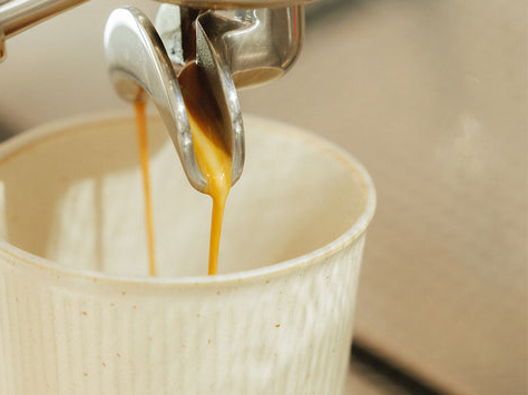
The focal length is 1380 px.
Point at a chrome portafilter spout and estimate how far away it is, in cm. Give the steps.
Pixel: (213, 56)
Edges: (108, 71), (295, 56)
Apparent size = sqrt((295 - 108)^2 + (71 - 56)^2) = 188 px
Real size: about 3.4 cm
Distance = focal length * real size / apparent size = 1380 * 3.4 / 188 = 25.0 cm
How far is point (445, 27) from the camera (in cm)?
32.5
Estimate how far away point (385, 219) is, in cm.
36.5
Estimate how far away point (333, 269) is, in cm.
25.8
